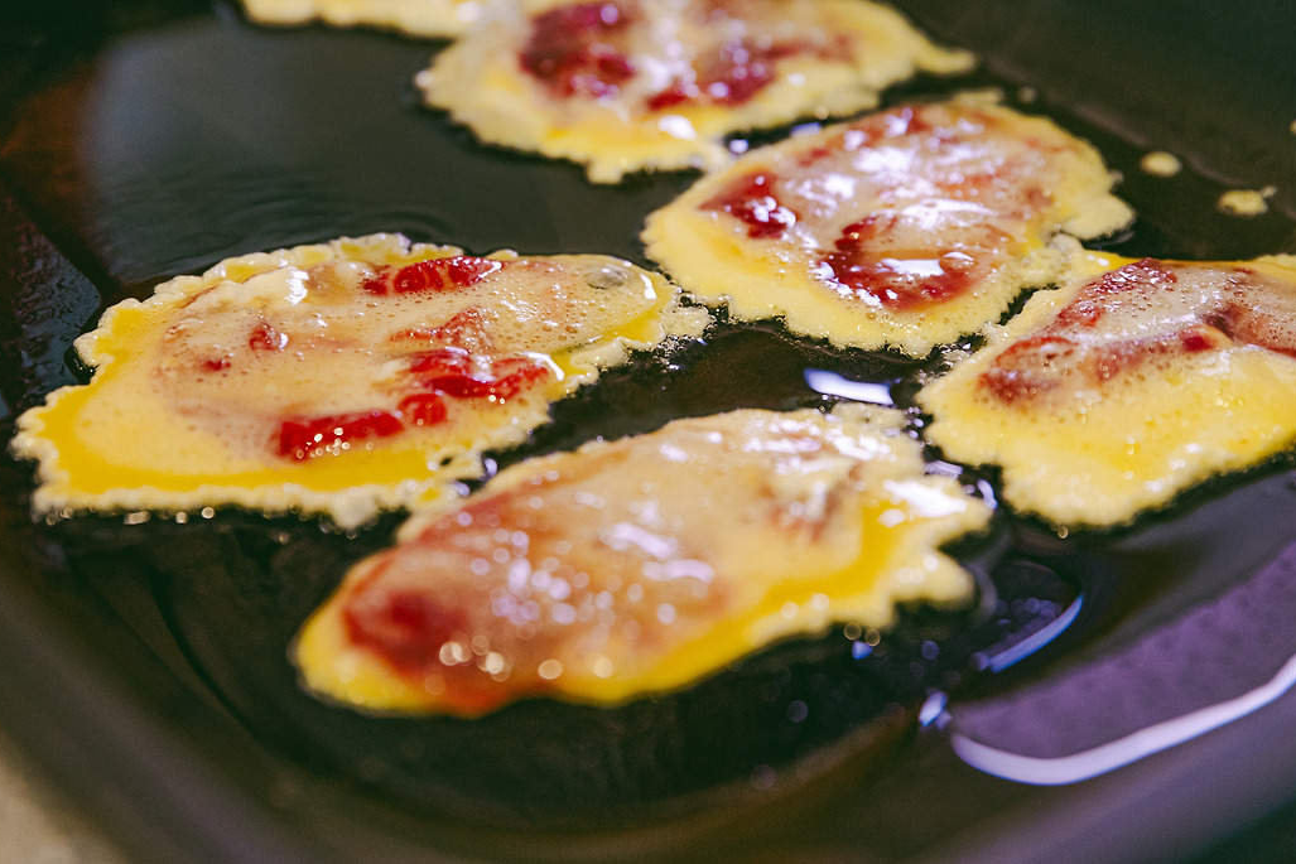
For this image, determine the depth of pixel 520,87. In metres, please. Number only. 0.419
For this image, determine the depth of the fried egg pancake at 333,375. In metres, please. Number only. 0.341
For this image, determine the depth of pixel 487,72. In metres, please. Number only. 0.425
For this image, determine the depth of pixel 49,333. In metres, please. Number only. 0.356
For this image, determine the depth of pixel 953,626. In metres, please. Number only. 0.303
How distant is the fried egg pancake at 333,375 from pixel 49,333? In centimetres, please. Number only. 5.1
